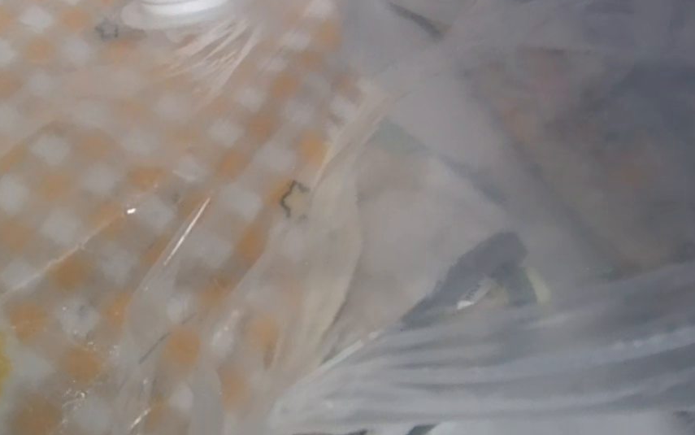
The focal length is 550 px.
Hey, which is nearer the camera, pixel (21,196) or pixel (109,94)? Answer in a sentence.
Answer:
Pixel (21,196) is nearer.
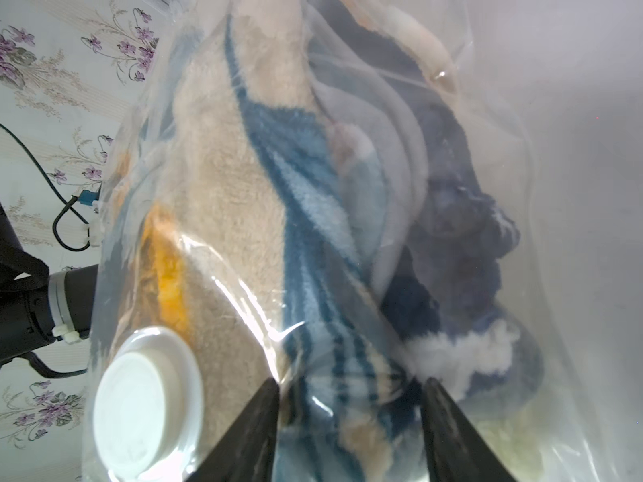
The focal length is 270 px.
Hey, which is nearer the camera, the cap at pixel (145,396) or pixel (119,125)? Answer in a sentence.
Answer:
The cap at pixel (145,396) is nearer.
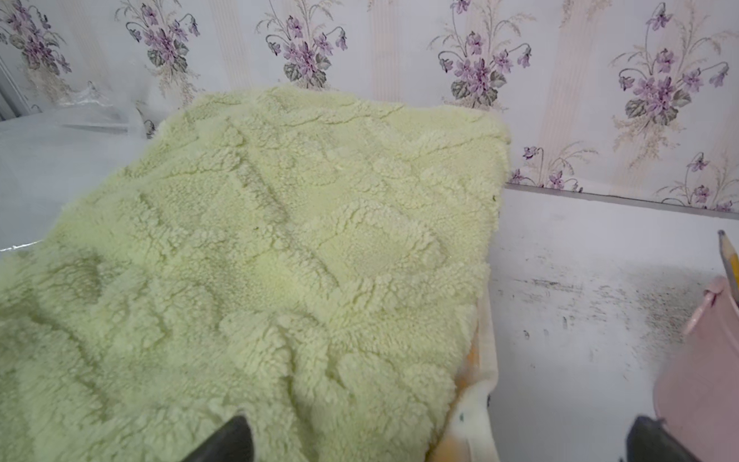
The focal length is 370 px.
Hey, which is nearer the camera, pixel (131,266) or pixel (523,436)? Answer in a sentence.
Answer:
Pixel (131,266) is nearer.
